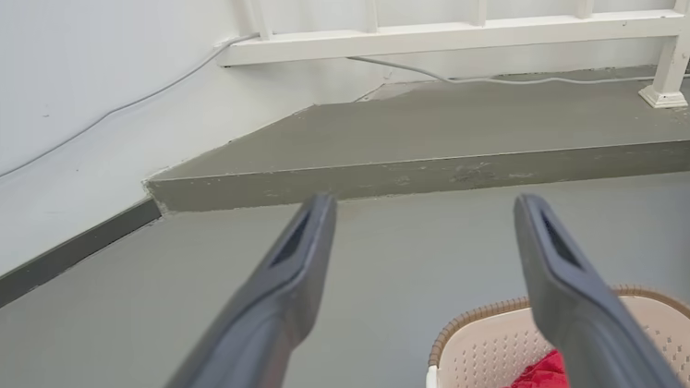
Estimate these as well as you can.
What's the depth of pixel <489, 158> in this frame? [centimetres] Close to 78.1 centimetres.
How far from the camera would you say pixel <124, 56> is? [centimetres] Maybe 73.5 centimetres.
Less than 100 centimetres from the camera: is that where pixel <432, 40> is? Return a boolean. true
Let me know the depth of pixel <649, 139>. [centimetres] Its depth is about 74.9 centimetres.
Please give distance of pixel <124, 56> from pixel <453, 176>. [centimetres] Just about 56.9 centimetres.
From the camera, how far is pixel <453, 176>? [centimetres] Maybe 80.8 centimetres.
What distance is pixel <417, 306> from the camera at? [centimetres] It's 64.5 centimetres away.
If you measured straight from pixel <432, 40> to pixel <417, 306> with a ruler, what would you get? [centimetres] My estimate is 46.2 centimetres.
